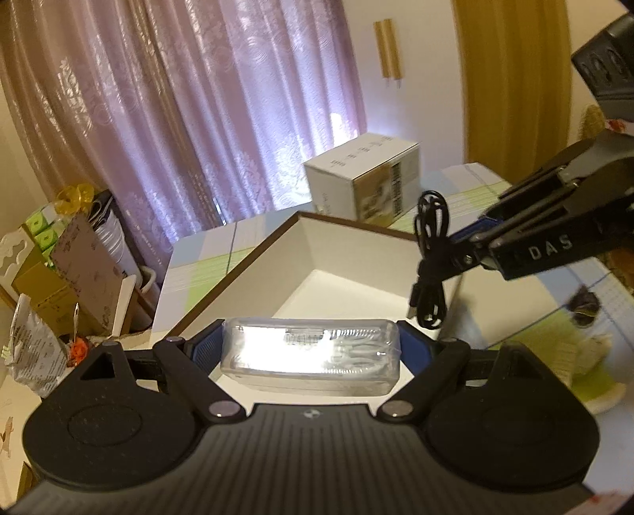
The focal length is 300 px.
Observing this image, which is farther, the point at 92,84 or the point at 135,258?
the point at 135,258

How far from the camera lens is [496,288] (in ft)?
1.249

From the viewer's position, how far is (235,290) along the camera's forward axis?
35.9cm

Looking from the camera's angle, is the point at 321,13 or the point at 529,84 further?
the point at 321,13

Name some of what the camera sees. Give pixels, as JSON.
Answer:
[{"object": "clear packet", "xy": [311, 350]}]

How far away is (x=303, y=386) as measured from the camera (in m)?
0.114

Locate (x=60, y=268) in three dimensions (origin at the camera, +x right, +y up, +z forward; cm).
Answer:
(-86.2, -5.9, 73.4)

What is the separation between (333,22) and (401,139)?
978 mm

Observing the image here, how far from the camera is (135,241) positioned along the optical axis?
1461mm

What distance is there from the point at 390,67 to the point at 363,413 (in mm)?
1047

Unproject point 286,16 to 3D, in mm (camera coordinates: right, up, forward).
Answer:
(-112, 1037, 993)

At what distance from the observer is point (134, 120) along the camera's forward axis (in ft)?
3.593

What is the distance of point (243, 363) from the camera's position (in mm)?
114

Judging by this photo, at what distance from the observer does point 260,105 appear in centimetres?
123.7

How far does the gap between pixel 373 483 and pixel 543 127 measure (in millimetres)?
1014

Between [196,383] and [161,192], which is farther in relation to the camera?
[161,192]

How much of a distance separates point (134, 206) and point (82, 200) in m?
0.315

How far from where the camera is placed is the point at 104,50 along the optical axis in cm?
84.6
